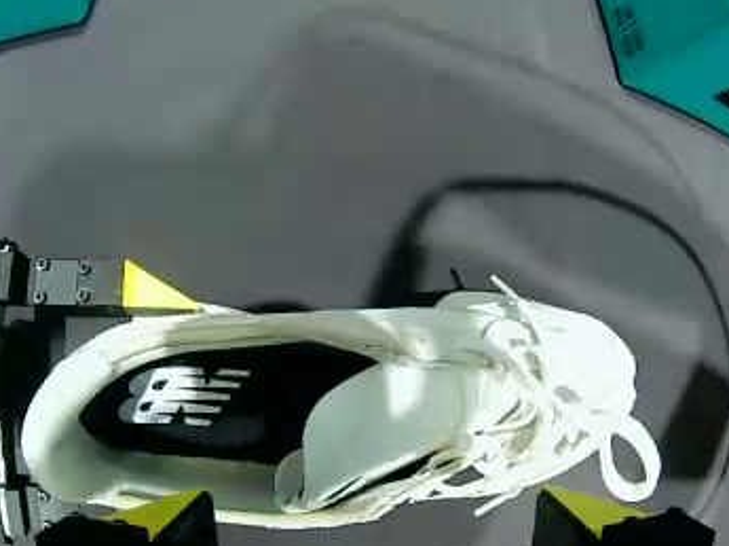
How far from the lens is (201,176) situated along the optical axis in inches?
9.10

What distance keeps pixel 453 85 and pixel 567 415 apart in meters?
0.21

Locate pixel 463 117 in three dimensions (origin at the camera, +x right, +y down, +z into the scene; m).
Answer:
(0.061, -0.099, 0.267)

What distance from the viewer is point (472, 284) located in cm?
25.5

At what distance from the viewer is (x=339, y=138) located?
0.25m

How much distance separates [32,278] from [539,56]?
34.0 centimetres

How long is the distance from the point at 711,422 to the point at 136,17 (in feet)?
1.80

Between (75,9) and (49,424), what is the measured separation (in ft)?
0.85

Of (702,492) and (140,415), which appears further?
(702,492)

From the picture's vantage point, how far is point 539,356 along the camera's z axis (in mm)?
174

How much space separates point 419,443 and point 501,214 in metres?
0.18

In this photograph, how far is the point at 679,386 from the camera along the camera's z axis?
0.29 metres

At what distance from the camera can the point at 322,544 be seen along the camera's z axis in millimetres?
222

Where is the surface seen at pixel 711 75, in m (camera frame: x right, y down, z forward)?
(0.265, -0.167, 0.248)

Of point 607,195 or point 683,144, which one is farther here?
point 683,144

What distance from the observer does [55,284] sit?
16.1 cm

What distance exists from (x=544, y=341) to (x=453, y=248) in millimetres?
90

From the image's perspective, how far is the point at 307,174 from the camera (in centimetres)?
24.3

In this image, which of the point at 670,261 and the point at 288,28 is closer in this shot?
the point at 288,28

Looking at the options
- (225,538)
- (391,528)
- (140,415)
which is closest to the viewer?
(140,415)

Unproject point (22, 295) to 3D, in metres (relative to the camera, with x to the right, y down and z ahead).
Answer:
(-0.149, 0.004, 0.154)

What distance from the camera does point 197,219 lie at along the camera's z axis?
22.8 centimetres

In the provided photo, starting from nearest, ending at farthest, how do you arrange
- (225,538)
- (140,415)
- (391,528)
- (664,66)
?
(140,415), (225,538), (391,528), (664,66)
